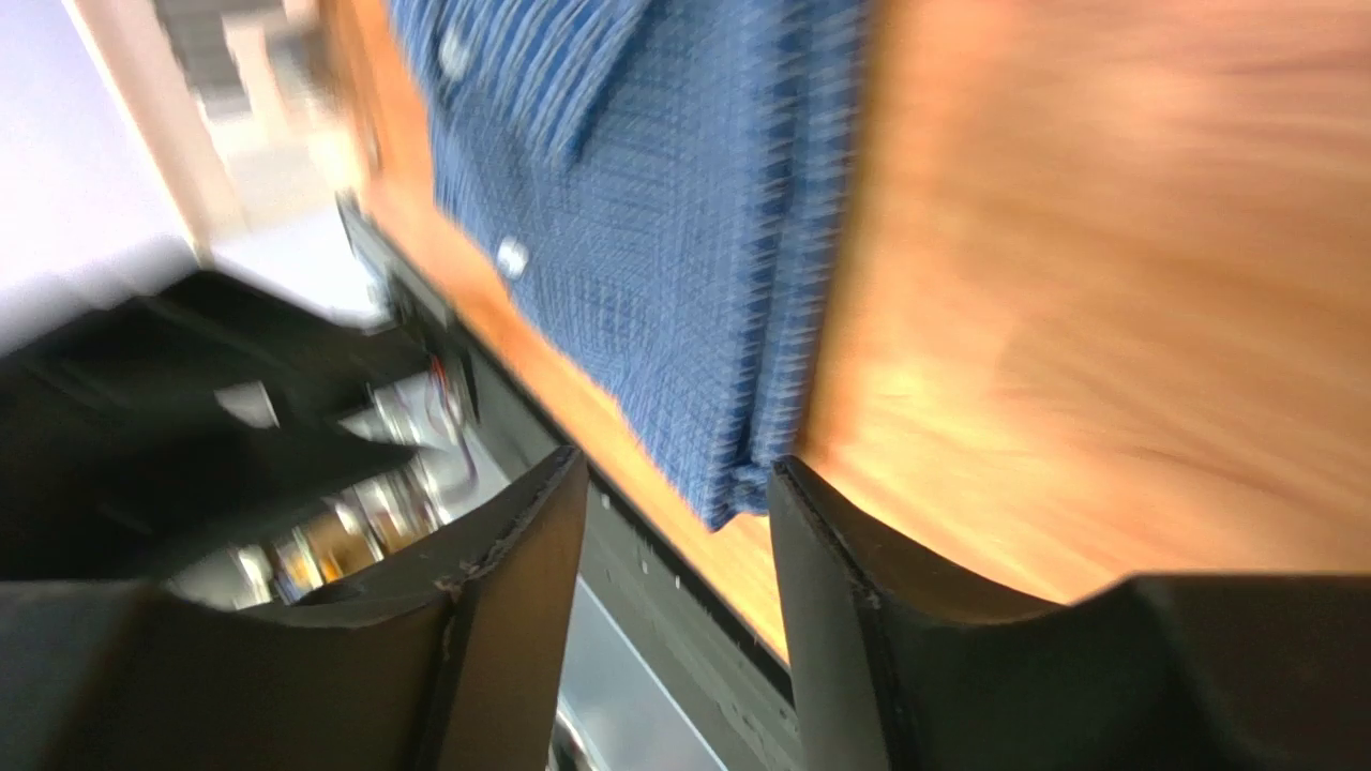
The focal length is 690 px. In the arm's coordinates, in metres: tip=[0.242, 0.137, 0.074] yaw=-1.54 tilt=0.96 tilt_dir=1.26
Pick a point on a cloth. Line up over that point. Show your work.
Cloth: at (639, 119)
Where the gripper would land: (878, 361)
Error right in the image ≈ -0.076 m
Error up in the image ≈ 0.049 m
Image right, in the arm's axes = (cos(yaw), sin(yaw)) = (cos(-1.54), sin(-1.54)) = (0.031, -1.000)
Image up, in the arm's axes = (-sin(yaw), cos(yaw)) = (1.000, 0.031)
Move = error right · image right + error up · image up = -0.076 · (0.031, -1.000) + 0.049 · (1.000, 0.031) = (0.047, 0.078) m
New position = tip + move = (0.242, 0.137) + (0.047, 0.078) = (0.289, 0.215) m
Length of the move = √(0.047² + 0.078²) = 0.091 m
Lined up already (within 0.02 m)? 0.091 ≥ 0.02, so no
